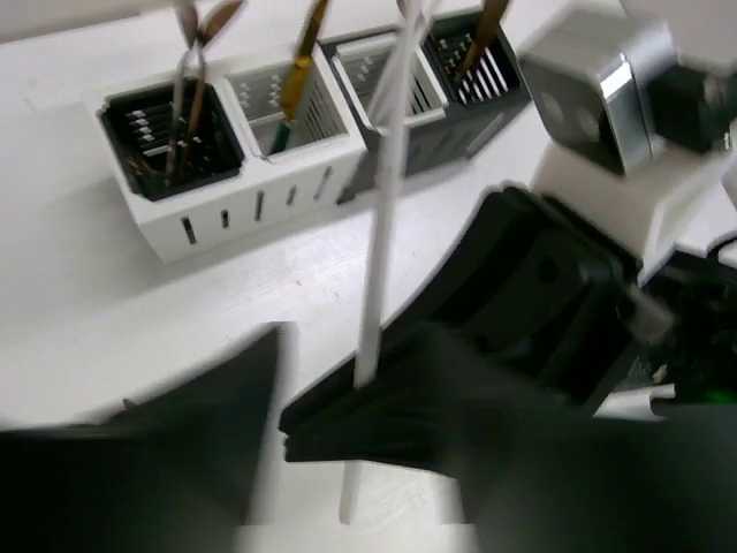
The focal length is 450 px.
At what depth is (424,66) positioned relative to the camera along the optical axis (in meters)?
0.405

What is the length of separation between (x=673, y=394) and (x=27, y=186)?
532mm

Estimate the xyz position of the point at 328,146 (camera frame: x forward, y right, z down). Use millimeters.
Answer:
(365, -35, -110)

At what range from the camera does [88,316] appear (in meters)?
0.409

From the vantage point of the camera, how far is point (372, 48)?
15.73 inches

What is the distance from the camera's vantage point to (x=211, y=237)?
1.361 feet

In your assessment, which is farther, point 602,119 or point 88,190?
point 88,190

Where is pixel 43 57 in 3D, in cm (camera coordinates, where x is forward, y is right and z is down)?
(44.4, -32.7, -22.5)

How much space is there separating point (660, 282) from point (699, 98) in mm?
85

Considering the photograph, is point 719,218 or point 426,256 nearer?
point 426,256

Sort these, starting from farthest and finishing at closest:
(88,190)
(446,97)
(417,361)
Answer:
(88,190)
(446,97)
(417,361)

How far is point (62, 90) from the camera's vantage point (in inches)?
17.41

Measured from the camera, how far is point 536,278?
141 millimetres

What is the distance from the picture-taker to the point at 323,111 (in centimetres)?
39.9

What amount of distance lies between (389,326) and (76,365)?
0.359 metres

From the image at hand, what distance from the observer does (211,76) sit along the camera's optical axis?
0.349 meters

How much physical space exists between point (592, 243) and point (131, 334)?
40.7 cm
